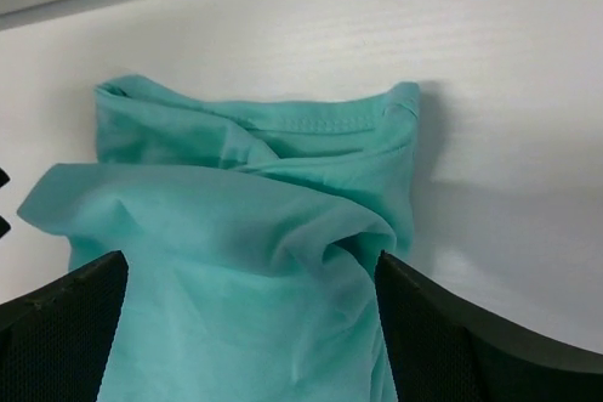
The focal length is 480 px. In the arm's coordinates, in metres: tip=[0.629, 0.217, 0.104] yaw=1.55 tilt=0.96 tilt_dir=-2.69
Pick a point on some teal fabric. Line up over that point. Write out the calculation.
Teal fabric: at (250, 214)
Spot straight below the gripper: (276, 256)
Offset right in the picture ≈ -0.012 m
Offset up in the picture ≈ 0.014 m
Picture right, in the arm's axes = (cos(yaw), sin(yaw)) = (cos(1.55), sin(1.55)) = (0.021, 1.000)
Picture up, in the arm's axes = (-sin(yaw), cos(yaw)) = (-1.000, 0.021)
Move = offset right × picture right + offset up × picture up = -0.012 × (0.021, 1.000) + 0.014 × (-1.000, 0.021) = (-0.014, -0.012) m
New position = tip + move = (0.629, 0.217) + (-0.014, -0.012) = (0.615, 0.205) m
Distance to move = √((-0.014)² + (-0.012)²) = 0.018 m
Lined up before moving (within 0.02 m)? 0.018 < 0.02, so yes
